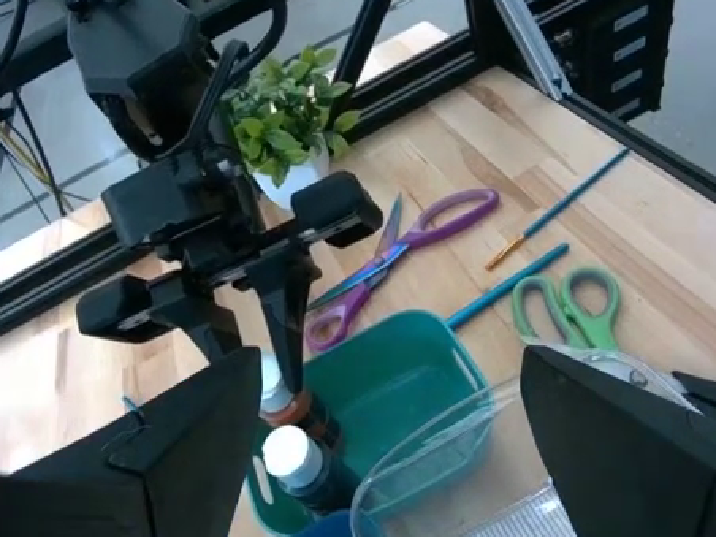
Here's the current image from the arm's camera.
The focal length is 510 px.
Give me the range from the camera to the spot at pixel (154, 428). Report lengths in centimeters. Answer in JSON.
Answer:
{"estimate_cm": 6.8}
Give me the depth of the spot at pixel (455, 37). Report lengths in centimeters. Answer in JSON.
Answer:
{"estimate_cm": 63.4}
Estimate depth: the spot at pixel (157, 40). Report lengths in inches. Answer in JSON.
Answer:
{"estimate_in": 10.1}
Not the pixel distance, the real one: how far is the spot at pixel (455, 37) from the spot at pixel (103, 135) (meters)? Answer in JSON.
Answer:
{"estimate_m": 2.796}
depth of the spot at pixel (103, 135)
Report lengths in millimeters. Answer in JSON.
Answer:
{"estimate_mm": 2896}
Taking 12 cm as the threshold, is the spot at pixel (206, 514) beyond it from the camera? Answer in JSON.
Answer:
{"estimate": false}
